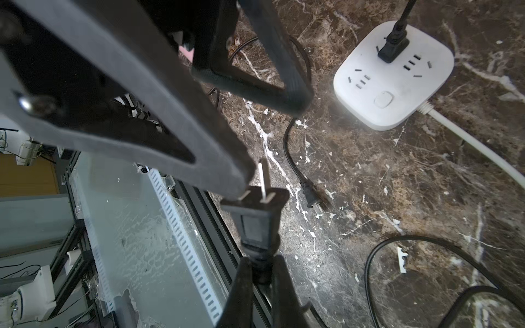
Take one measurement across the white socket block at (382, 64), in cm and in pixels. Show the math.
Real size ≈ 9.8 cm
Opposite edges: (360, 43), (422, 102)
Size in pixels = sqrt((422 - 360)^2 + (102 - 43)^2) = 86 px
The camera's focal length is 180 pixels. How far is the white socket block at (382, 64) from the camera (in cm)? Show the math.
Distance from the camera = focal length * real size / size in pixels = 180 * 9.8 / 86 = 20.5 cm
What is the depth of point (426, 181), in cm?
21.3
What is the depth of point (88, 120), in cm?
6.2
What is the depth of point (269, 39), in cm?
8.5
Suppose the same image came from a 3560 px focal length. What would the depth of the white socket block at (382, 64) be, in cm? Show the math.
Distance from the camera = focal length * real size / size in pixels = 3560 * 9.8 / 86 = 405.7 cm
